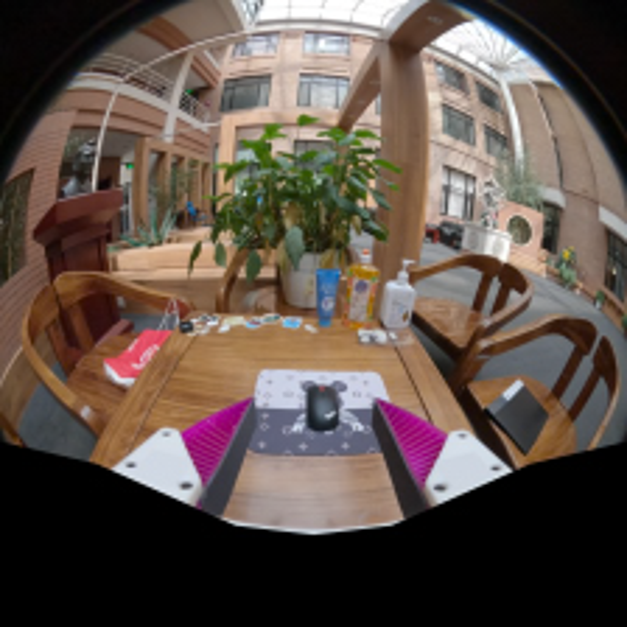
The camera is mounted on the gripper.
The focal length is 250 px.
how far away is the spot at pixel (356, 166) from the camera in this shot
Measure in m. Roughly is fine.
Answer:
~0.97 m
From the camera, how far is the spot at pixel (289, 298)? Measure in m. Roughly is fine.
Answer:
~1.18 m
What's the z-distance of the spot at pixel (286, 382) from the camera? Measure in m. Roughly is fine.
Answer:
~0.47 m
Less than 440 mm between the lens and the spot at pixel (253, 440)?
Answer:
yes
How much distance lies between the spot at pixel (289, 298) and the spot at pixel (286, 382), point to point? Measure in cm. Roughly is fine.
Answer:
~74 cm
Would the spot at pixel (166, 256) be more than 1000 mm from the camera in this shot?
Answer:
yes
